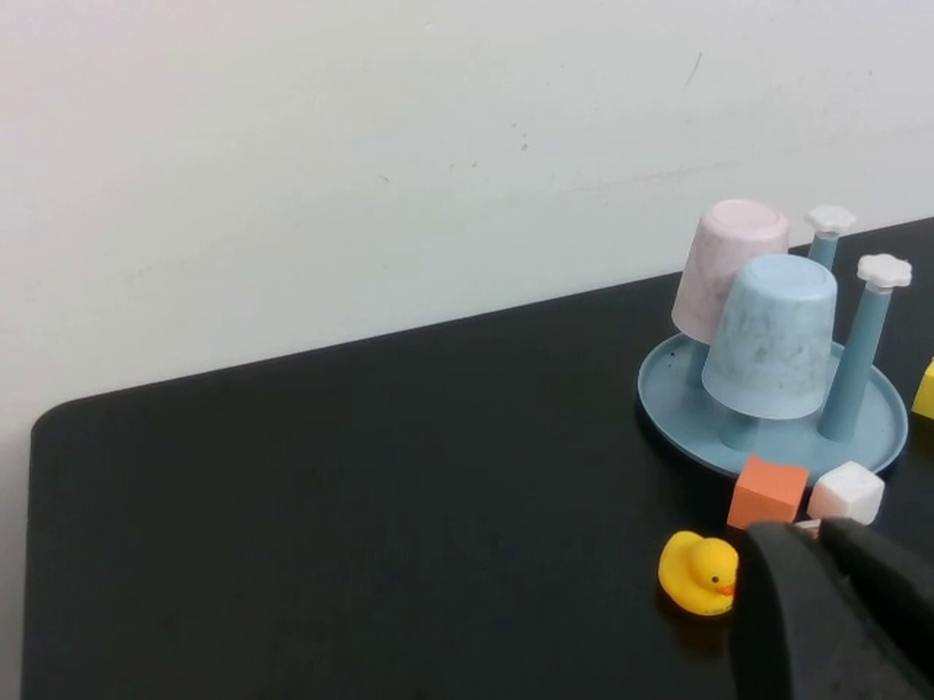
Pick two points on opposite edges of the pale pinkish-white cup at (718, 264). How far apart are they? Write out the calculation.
Real size ≈ 9.9 cm
Opposite edges: (673, 319), (767, 205)
Size in the image = √((767 - 673)² + (319 - 205)²) = 148 px
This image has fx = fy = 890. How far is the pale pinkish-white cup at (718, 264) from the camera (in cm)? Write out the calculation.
Distance from the camera = focal length · real size / size in the image = 890 · 9.9 / 148 = 59.5 cm
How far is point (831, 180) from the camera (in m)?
0.866
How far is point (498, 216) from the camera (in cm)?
72.3
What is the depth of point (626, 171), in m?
0.755
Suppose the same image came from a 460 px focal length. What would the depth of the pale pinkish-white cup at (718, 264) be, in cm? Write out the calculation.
Distance from the camera = focal length · real size / size in the image = 460 · 9.9 / 148 = 30.8 cm
